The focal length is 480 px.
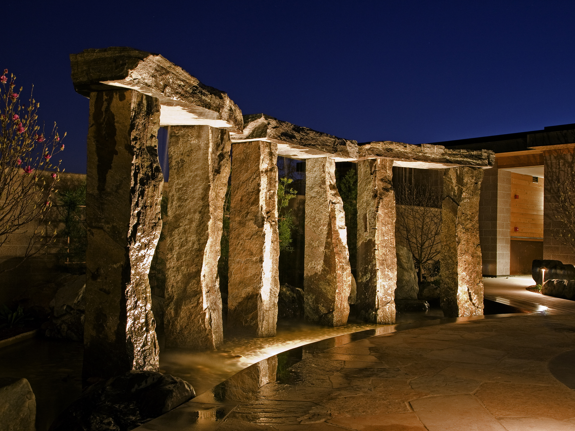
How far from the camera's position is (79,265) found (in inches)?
347

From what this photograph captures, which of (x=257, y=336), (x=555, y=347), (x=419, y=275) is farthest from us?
(x=419, y=275)

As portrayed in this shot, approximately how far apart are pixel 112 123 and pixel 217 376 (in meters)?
2.79

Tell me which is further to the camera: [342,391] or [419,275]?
[419,275]

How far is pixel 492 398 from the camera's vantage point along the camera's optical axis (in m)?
3.90

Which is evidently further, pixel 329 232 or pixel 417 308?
pixel 417 308

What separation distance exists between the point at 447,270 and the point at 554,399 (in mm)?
5633

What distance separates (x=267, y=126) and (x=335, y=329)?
11.2 feet

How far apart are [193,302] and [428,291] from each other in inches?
279

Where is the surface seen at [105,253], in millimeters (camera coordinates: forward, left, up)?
(4714, 1777, -367)

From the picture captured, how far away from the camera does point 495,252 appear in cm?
1729

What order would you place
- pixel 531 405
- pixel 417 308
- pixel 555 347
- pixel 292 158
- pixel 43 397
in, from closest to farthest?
pixel 531 405, pixel 43 397, pixel 555 347, pixel 292 158, pixel 417 308

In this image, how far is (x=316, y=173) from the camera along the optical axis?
839 centimetres

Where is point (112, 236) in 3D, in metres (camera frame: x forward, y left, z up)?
(4.70, 1.70, -0.21)

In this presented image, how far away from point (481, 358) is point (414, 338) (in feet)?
4.15

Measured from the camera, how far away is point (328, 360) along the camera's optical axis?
5.32 m

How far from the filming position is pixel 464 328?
7238 millimetres

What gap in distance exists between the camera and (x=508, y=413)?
3.56 meters

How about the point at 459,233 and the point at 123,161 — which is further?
the point at 459,233

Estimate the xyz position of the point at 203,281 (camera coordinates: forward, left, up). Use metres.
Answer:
(6.27, 1.09, -0.85)

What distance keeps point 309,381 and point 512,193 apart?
16483 mm

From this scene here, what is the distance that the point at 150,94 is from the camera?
16.2 ft

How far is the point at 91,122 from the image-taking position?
15.7 feet
